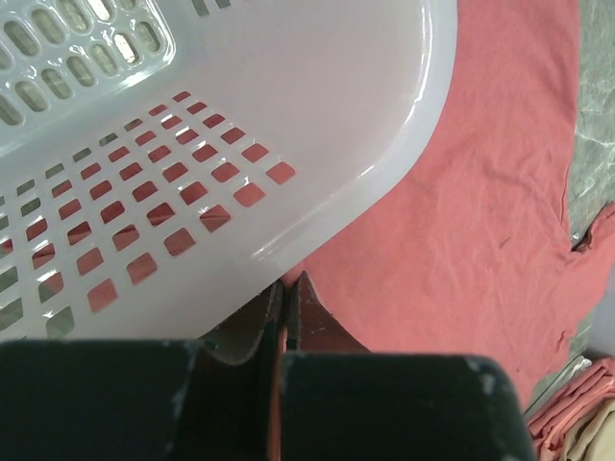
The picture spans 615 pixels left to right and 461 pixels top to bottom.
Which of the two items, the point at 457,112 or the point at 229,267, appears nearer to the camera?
the point at 229,267

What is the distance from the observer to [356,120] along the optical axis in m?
0.117

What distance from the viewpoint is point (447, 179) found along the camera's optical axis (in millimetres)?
278

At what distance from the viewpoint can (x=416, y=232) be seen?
0.282 m

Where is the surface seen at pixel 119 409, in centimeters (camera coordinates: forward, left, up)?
(3.0, 1.5, -1.4)

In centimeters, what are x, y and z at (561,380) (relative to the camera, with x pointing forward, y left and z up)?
(63.2, -43.4, -25.1)

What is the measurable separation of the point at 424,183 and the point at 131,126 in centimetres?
19.3

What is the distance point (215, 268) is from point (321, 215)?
0.032 m

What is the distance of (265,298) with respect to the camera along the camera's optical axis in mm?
108

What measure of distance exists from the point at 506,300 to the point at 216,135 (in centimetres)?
38.9

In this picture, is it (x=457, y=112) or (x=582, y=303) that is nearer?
(x=457, y=112)

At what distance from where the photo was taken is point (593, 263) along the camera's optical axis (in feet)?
1.628

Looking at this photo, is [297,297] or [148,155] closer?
[297,297]

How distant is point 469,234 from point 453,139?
95mm

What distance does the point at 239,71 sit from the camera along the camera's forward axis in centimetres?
15.3

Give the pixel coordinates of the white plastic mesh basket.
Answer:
[317,115]

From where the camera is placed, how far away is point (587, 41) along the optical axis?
311 mm

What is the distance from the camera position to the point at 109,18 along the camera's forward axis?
14.7 cm
